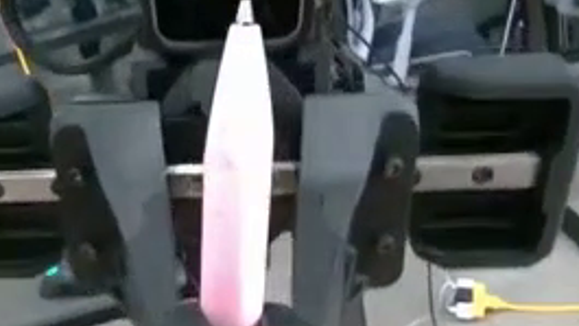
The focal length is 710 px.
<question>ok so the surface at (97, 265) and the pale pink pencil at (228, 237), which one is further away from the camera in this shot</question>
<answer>It's the surface at (97, 265).</answer>
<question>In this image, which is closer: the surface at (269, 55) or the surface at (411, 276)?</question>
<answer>The surface at (269, 55) is nearer the lens.</answer>
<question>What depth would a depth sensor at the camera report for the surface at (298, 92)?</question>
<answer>That's 0.197 meters.</answer>
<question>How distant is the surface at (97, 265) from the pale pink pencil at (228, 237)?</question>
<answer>They're about 0.095 meters apart.</answer>
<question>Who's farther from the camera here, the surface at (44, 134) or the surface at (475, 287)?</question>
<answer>The surface at (475, 287) is the farther one.</answer>
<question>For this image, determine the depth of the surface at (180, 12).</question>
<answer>It's about 0.195 meters away.</answer>
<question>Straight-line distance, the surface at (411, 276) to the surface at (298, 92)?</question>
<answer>2.401 meters or so.</answer>
